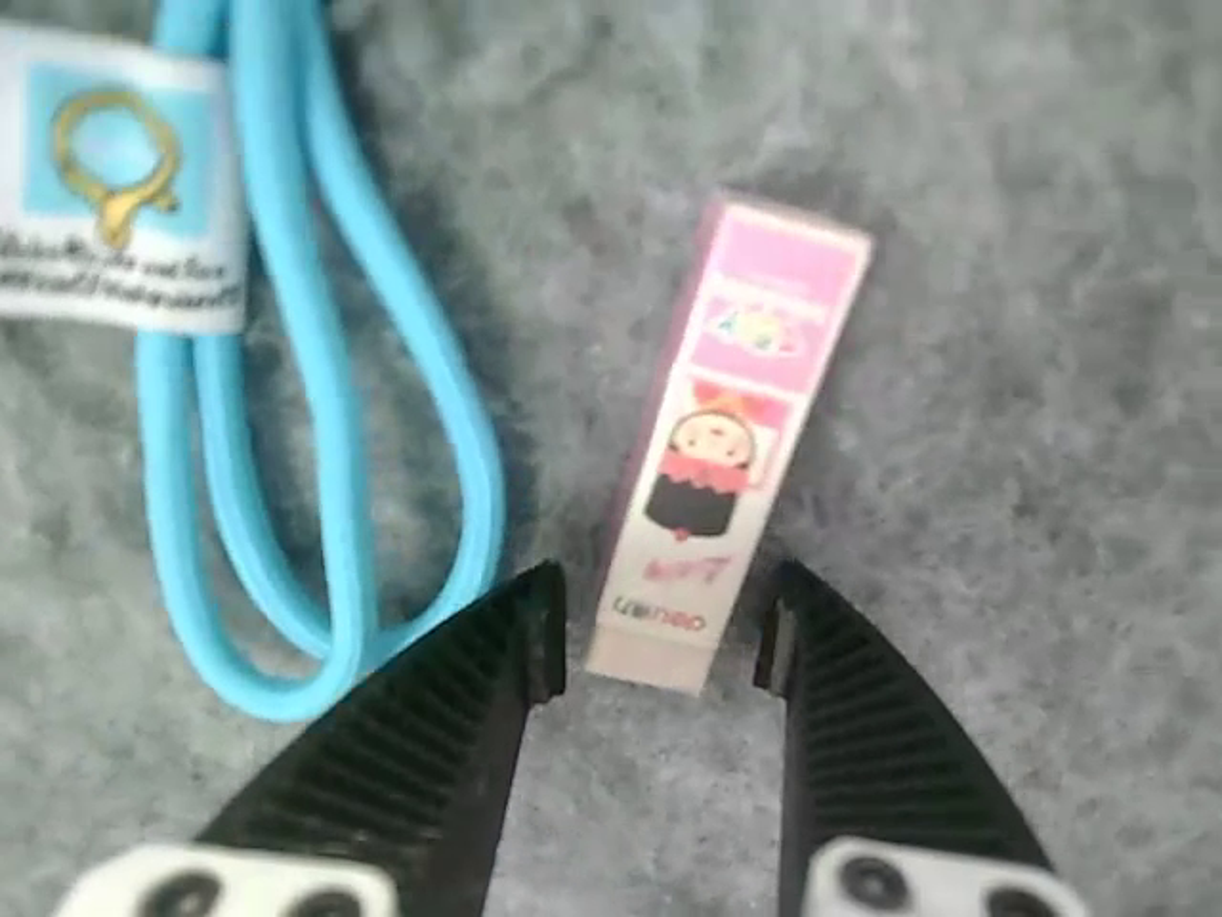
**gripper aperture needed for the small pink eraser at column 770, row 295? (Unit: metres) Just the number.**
0.022

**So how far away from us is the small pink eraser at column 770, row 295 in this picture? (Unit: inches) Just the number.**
4.7

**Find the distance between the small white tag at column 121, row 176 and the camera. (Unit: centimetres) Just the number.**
11.6

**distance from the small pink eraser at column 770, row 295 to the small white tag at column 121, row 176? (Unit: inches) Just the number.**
3.5

